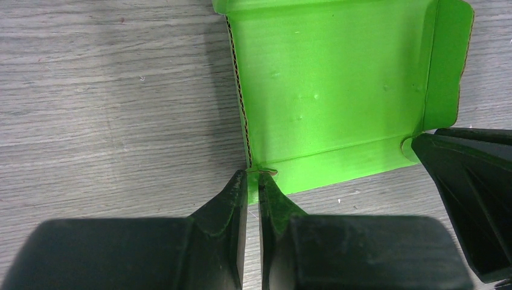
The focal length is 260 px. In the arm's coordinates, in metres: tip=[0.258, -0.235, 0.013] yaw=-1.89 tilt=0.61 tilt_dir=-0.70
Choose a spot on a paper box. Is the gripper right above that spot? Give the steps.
Paper box: at (329, 96)
Where the gripper would land: (251, 177)
Offset right in the picture ≈ 0.044 m
Offset up in the picture ≈ 0.045 m
Picture right, in the arm's axes = (cos(yaw), sin(yaw)) = (cos(-1.89), sin(-1.89)) = (-0.314, -0.949)
Picture up, in the arm's axes = (-sin(yaw), cos(yaw)) = (0.949, -0.314)
Move = offset right × picture right + offset up × picture up = 0.044 × (-0.314, -0.949) + 0.045 × (0.949, -0.314) = (0.029, -0.056) m
Goal = tip + move = (0.258, -0.235) + (0.029, -0.056) = (0.287, -0.291) m
Distance to move = √(0.029² + (-0.056)²) = 0.063 m
Lined up (within 0.02 m)? 0.063 ≥ 0.02, so no
